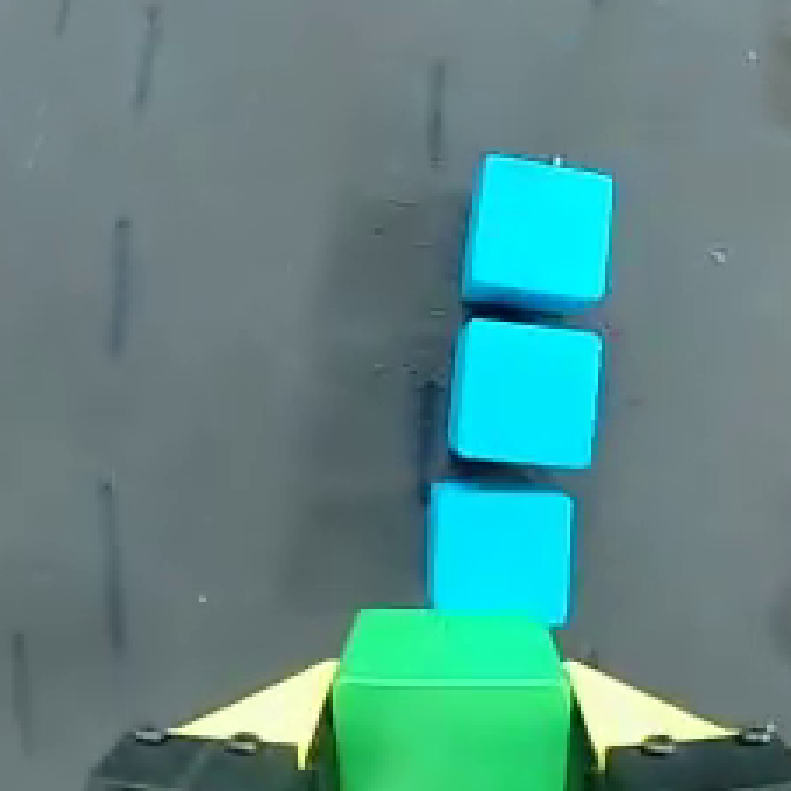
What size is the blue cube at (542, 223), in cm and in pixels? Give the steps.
Real size ≈ 3.4 cm
Endpoints: (531, 310), (550, 164)
Size in pixels = √((550 − 531)² + (310 − 164)²) = 147 px
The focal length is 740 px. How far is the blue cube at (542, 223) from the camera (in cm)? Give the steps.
Depth = focal length × real size / size in pixels = 740 × 3.4 / 147 = 17.1 cm
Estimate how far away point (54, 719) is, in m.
0.178
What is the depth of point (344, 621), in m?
0.186
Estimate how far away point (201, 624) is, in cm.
18.3
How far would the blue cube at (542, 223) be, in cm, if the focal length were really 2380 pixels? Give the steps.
Depth = focal length × real size / size in pixels = 2380 × 3.4 / 147 = 55.0 cm
